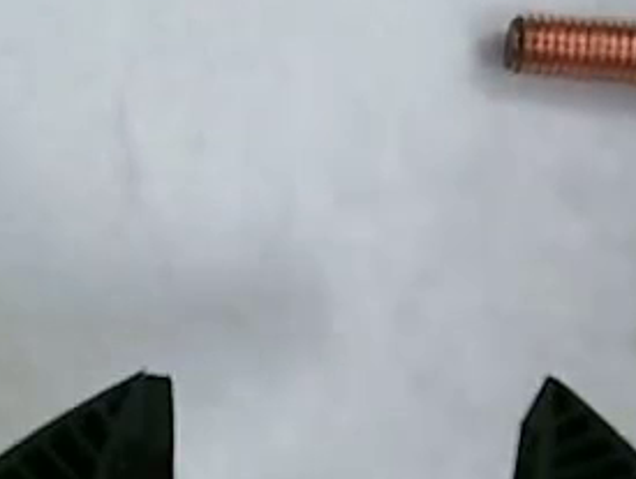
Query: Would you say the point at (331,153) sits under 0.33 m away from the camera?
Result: Yes.
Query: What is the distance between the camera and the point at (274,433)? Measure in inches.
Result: 6.3 in.
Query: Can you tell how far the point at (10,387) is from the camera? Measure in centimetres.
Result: 15.8 cm.
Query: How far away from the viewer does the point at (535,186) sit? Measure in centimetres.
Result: 16.8 cm.
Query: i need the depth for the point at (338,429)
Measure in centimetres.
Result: 16.2 cm.
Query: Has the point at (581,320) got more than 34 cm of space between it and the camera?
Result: No.
